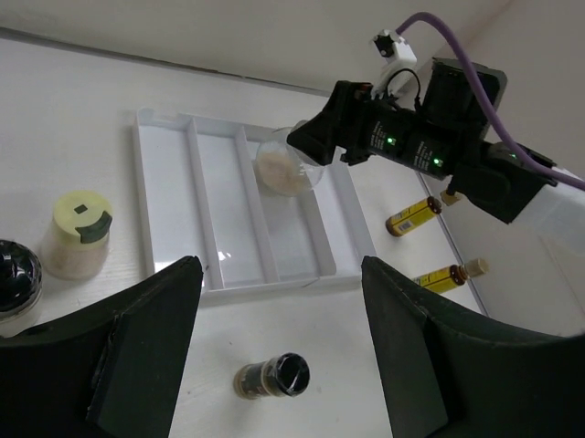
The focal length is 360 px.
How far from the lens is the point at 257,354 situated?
1.497ft

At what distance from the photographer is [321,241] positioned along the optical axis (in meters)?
0.575

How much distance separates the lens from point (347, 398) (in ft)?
1.640

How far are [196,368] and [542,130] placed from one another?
78.8cm

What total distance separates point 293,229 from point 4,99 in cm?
40.7

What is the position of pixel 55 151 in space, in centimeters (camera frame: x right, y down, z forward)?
(-28.8, -8.7, 42.5)

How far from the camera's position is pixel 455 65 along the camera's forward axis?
1.105ft

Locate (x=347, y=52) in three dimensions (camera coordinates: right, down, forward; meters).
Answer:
(0.108, -0.352, 0.729)

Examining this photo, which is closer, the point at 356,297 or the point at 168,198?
the point at 168,198

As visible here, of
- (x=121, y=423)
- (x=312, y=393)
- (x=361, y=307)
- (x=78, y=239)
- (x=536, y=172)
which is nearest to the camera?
(x=121, y=423)

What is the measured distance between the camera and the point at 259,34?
0.607m

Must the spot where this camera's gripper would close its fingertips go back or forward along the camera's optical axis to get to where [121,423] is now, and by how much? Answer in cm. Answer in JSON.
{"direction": "back", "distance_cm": 7.0}

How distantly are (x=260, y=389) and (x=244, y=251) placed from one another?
0.619 feet

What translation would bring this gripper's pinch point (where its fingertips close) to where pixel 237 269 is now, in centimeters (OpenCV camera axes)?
(-7.3, 4.6, 33.9)

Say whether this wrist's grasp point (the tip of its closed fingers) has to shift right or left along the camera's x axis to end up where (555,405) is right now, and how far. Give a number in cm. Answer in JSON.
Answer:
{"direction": "right", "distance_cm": 4.0}

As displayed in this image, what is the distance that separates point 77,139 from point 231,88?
0.285m

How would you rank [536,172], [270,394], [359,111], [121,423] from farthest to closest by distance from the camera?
[359,111] > [270,394] > [536,172] > [121,423]

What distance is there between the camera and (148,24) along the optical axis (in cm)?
52.2

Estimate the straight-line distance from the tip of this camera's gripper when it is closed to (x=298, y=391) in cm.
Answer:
25.3

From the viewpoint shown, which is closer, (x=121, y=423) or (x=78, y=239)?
(x=121, y=423)

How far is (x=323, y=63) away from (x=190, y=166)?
39.1cm

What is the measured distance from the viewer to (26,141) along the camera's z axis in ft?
1.351

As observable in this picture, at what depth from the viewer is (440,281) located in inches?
23.54

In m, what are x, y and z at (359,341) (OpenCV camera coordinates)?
(0.100, 0.183, 0.553)

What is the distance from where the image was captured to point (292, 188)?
21.66 inches

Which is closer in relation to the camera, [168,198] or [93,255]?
[93,255]

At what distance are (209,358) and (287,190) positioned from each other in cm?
26.4
